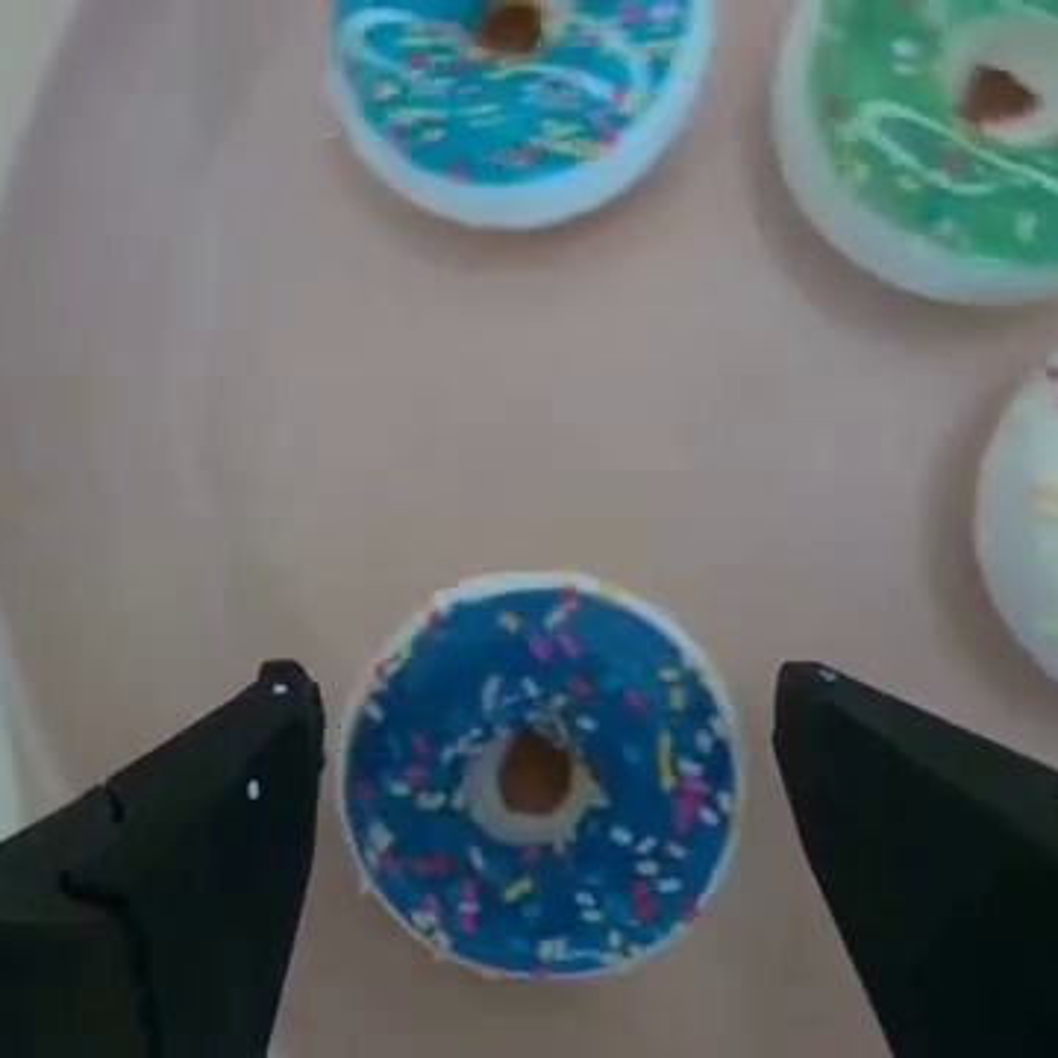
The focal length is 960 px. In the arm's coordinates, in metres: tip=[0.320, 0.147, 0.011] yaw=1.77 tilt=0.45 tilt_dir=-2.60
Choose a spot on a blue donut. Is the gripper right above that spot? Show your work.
Blue donut: pixel (539, 650)
Where the gripper would land: (554, 698)
Offset right in the picture ≈ -0.002 m
Offset up in the picture ≈ 0.005 m
Picture right, in the arm's axes = (cos(yaw), sin(yaw)) = (cos(1.77), sin(1.77)) = (-0.198, 0.980)
Picture up, in the arm's axes = (-sin(yaw), cos(yaw)) = (-0.980, -0.198)
Move = offset right × picture right + offset up × picture up = -0.002 × (-0.198, 0.980) + 0.005 × (-0.980, -0.198) = (-0.005, -0.003) m
Target = tip + move = (0.320, 0.147) + (-0.005, -0.003) = (0.315, 0.144) m
Distance to move = √((-0.005)² + (-0.003)²) = 0.006 m
Lined up (within 0.02 m)? 0.006 < 0.02, so yes
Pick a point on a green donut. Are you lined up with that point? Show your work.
Green donut: pixel (1041, 201)
Where the gripper would land: (554, 698)
Offset right in the picture ≈ 0.054 m
Offset up in the picture ≈ 0.055 m
Picture right, in the arm's axes = (cos(yaw), sin(yaw)) = (cos(1.77), sin(1.77)) = (-0.198, 0.980)
Picture up, in the arm's axes = (-sin(yaw), cos(yaw)) = (-0.980, -0.198)
Move = offset right × picture right + offset up × picture up = 0.054 × (-0.198, 0.980) + 0.055 × (-0.980, -0.198) = (-0.065, 0.042) m
Target = tip + move = (0.320, 0.147) + (-0.065, 0.042) = (0.255, 0.189) m
Distance to move = √((-0.065)² + 0.042²) = 0.077 m
Lined up (within 0.02 m)? 0.077 ≥ 0.02, so no
